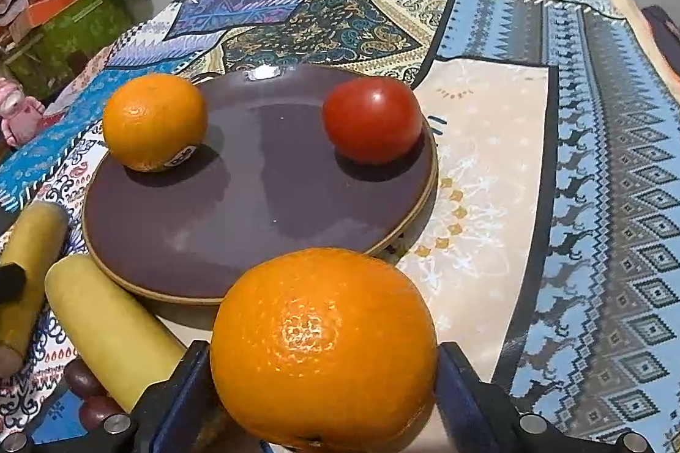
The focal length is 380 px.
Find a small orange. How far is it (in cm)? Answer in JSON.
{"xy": [154, 122], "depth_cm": 17.5}
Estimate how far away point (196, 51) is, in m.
0.356
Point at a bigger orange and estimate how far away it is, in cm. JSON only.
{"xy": [324, 337], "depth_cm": 8.5}
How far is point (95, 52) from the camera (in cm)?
113.4
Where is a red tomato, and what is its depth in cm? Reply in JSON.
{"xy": [371, 117], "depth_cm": 16.0}
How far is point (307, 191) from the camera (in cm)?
18.4
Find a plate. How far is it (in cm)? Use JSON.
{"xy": [266, 186], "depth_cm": 19.2}
